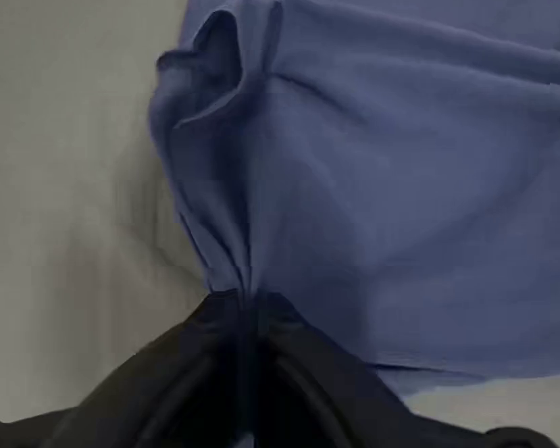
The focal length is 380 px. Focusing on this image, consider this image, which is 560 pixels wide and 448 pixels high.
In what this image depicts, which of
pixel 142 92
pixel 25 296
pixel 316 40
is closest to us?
pixel 25 296

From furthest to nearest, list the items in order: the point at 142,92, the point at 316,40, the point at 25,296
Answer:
1. the point at 316,40
2. the point at 142,92
3. the point at 25,296

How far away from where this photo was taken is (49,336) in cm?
11.8

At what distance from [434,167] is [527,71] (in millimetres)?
102

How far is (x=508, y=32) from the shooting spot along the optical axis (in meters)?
0.20

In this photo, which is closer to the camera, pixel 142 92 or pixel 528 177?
pixel 142 92

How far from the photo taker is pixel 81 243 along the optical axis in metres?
0.13

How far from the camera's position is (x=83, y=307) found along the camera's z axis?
123mm

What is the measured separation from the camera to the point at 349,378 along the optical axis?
77mm

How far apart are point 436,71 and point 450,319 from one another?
0.415 ft

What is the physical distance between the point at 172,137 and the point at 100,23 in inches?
3.23

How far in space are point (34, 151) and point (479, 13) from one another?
0.892 ft

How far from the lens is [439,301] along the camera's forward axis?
16.7 cm

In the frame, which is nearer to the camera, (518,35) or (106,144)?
(106,144)

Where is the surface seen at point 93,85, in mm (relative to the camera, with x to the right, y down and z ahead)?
(-83, -59, 149)

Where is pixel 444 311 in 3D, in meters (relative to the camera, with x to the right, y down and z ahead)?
(0.075, 0.043, 0.167)

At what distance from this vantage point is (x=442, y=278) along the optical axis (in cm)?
16.9

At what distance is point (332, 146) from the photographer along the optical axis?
0.17m

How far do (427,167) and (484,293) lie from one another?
0.07m

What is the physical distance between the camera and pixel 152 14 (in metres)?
0.16

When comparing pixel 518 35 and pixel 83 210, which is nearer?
pixel 83 210

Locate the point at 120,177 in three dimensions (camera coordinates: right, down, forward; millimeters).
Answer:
(-62, -16, 139)

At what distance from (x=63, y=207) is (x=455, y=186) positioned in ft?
0.57
